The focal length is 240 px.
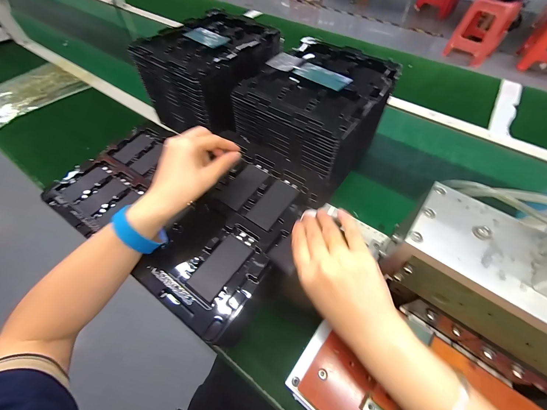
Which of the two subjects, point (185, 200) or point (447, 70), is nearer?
point (185, 200)

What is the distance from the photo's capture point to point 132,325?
660 mm

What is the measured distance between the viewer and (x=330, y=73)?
458mm

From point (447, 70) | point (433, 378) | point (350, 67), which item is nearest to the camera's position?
point (433, 378)

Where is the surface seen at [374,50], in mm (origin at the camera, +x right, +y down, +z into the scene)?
(360, -553, 855)

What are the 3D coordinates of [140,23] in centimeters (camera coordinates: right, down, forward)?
(-66.0, -90.7, 119.1)

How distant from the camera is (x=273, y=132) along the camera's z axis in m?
0.430

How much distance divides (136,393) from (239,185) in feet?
2.253

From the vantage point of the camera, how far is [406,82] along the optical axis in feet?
2.464

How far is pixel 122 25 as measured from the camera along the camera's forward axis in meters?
1.126

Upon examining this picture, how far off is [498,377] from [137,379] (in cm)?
79.2

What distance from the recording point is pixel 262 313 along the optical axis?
15.40 inches

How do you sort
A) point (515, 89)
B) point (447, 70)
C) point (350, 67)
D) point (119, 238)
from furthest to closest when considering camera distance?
point (447, 70)
point (515, 89)
point (350, 67)
point (119, 238)

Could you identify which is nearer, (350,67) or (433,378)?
(433,378)

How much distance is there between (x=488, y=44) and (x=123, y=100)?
2726mm

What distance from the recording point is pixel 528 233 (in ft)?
0.659

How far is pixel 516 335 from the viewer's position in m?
0.202

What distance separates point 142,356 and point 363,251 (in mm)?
748

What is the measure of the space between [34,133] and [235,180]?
0.743 meters

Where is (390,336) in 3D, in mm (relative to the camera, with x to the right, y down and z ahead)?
(96, 108, 196)

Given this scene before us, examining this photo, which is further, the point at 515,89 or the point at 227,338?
the point at 515,89

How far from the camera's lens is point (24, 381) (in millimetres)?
223

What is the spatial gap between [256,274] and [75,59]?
1.148 meters
